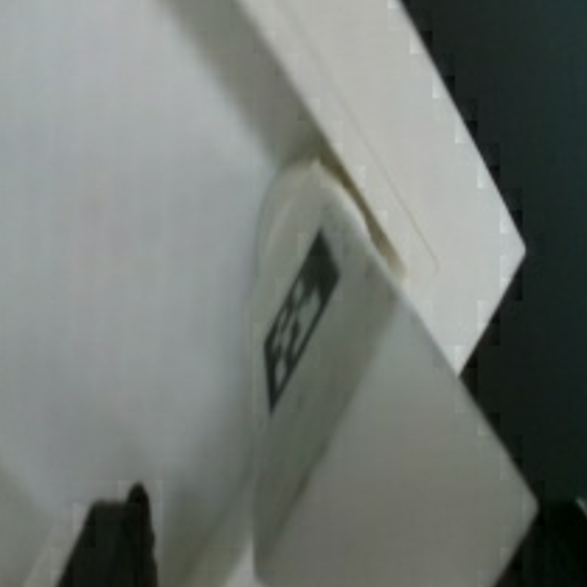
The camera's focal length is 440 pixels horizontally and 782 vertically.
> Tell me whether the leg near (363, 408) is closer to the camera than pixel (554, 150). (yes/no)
yes
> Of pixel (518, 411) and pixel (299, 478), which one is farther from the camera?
pixel (518, 411)
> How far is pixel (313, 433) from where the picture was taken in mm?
66 mm
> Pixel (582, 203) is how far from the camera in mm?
166 mm
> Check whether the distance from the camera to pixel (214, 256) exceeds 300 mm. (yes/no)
no
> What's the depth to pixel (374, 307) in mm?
65 mm
